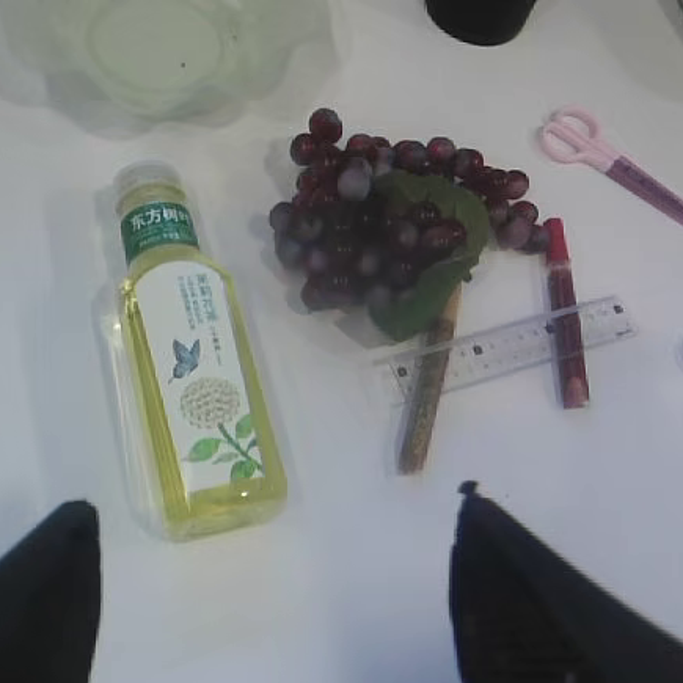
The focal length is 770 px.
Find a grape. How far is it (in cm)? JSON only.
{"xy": [327, 126], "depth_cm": 45.4}
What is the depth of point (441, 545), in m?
0.413
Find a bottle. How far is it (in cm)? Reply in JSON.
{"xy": [208, 427], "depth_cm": 35.6}
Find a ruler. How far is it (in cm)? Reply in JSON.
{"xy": [490, 354], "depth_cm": 46.7}
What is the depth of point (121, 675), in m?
0.366
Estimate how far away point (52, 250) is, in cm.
45.5
